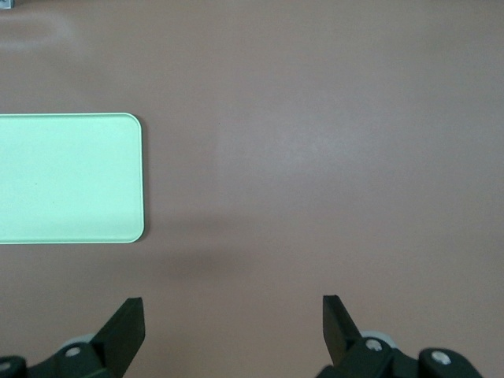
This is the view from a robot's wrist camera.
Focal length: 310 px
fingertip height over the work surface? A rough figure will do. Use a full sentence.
To bring its tips level with the work surface, the hand must descend 19 inches.
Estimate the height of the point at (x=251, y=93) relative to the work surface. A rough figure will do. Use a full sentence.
Relative to the work surface, the height of the point at (x=251, y=93) is 0 inches.
